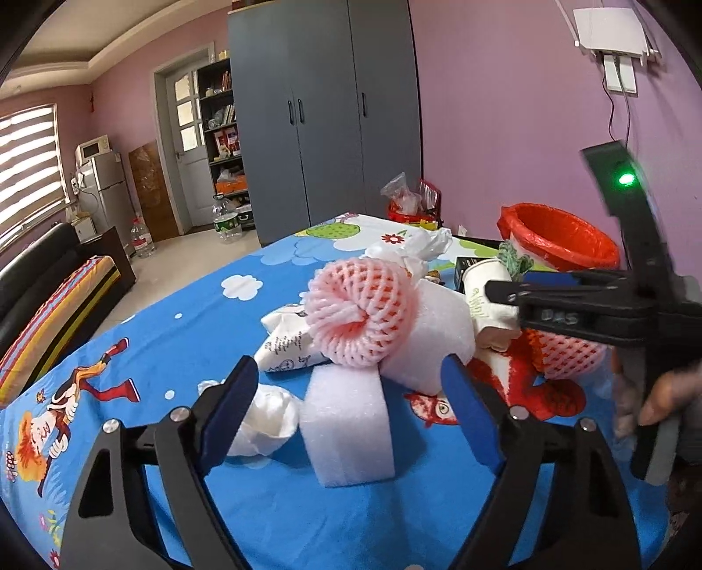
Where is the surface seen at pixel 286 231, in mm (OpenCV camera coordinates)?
(-461, -411, 1891)

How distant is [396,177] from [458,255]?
133.7 cm

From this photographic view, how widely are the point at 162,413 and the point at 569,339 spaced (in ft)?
1.239

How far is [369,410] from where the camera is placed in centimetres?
14.7

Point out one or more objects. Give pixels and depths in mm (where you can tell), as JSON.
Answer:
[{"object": "red-lined bin", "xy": [556, 236], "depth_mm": 498}, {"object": "white foam block", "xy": [346, 421], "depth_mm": 142}, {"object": "cartoon-print cloth", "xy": [189, 315], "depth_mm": 332}, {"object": "pink foam net", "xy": [359, 311]}, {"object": "paper cup", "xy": [478, 286], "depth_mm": 249}]

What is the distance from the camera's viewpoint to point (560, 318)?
4.30 inches

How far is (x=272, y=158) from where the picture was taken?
1.592 meters

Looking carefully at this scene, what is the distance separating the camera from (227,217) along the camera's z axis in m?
2.167

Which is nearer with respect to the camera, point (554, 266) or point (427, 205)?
point (554, 266)

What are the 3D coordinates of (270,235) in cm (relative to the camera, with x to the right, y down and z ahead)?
(-58.7, -38.8, 190.1)

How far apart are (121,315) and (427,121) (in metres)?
2.466

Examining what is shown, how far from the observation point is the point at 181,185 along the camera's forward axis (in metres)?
2.628

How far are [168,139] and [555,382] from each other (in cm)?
354.9

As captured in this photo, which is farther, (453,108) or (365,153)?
(365,153)

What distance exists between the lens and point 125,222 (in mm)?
2314

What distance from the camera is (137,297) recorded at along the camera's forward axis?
1.616 metres

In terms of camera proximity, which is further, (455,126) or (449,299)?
(455,126)

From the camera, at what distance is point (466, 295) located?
0.263m
